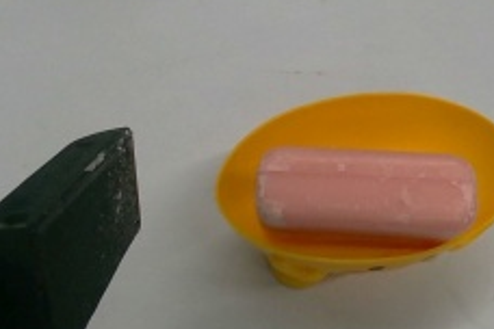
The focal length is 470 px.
[INFO] width across the soap bar at [367, 193]: 0.029 m
[INFO] the soap bar at [367, 193] estimated length: 0.074 m
[INFO] distance the soap bar at [367, 193] to the soap dish at [473, 137]: 0.074 m
